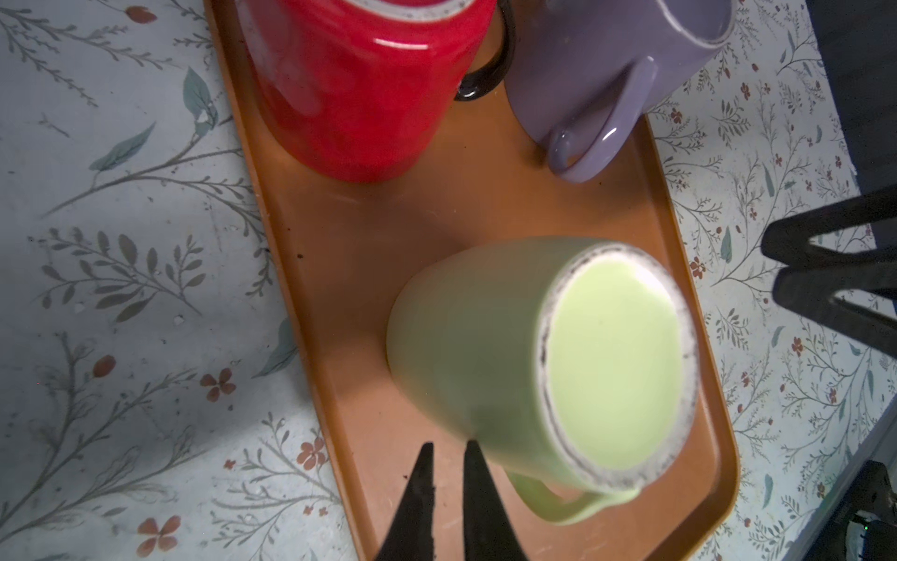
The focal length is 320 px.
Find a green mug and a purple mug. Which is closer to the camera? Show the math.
Green mug: pixel (543, 343), depth ≈ 7.2 cm
Purple mug: pixel (602, 57), depth ≈ 15.3 cm
Compare the depths: 7.2 < 15.3
Closer to the camera: green mug
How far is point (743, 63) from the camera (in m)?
0.33
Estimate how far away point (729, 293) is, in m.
0.28
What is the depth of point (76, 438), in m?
0.12
